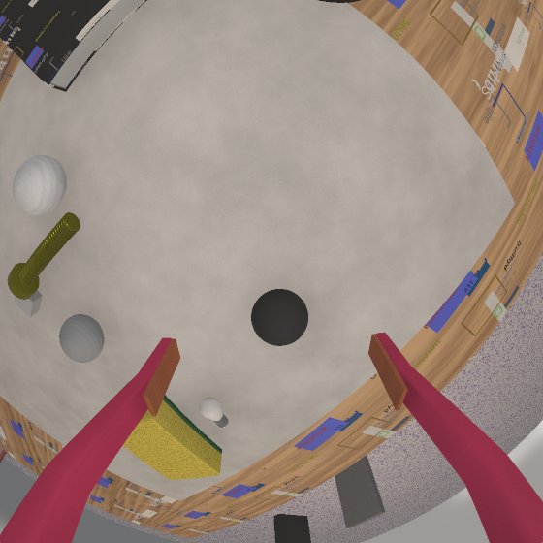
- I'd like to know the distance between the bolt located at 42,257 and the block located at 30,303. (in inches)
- It's about 2.4 in.
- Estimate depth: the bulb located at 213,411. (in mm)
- It's 206 mm away.
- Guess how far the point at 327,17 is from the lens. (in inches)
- It's 4.6 in away.
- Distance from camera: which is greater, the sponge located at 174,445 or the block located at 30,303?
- the sponge
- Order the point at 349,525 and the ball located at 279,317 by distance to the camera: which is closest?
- It looks like the ball located at 279,317 is nearer.
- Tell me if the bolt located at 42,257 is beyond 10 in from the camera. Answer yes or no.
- No
